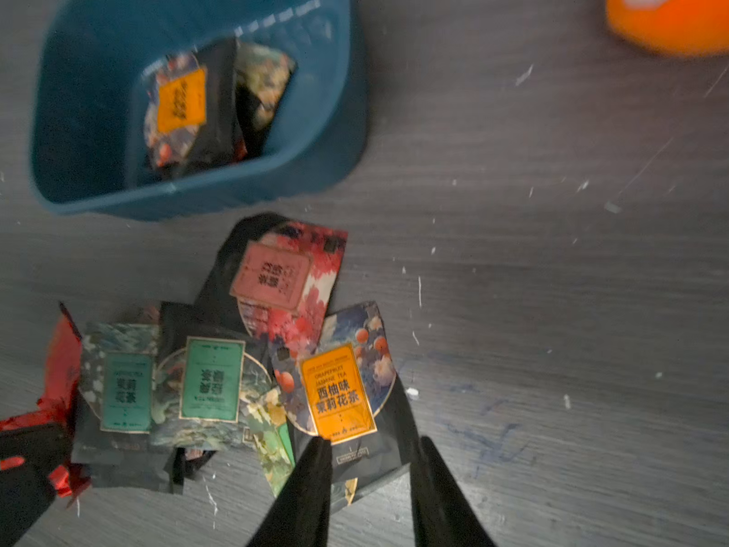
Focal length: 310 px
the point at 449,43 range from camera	20.1 centimeters.
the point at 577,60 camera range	17.4 centimeters.
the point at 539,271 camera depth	16.8 centimeters.
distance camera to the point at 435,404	17.8 centimeters.
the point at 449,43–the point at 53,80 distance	29.4 centimeters.
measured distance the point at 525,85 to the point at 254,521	31.4 centimeters.
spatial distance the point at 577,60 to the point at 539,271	11.8 centimeters.
